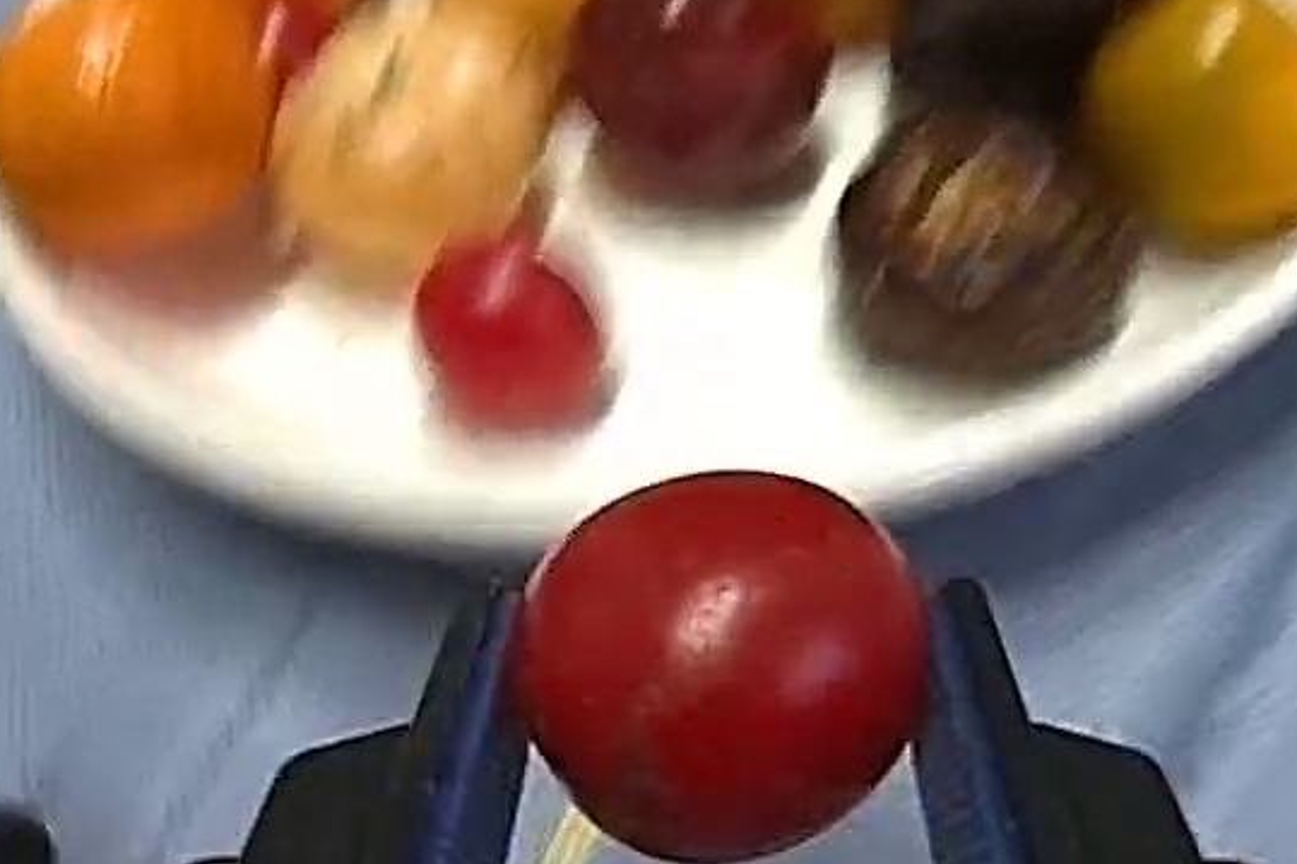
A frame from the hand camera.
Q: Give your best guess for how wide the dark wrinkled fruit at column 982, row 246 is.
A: 40 millimetres
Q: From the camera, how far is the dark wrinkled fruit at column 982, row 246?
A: 191 millimetres
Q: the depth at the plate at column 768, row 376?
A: 209 millimetres
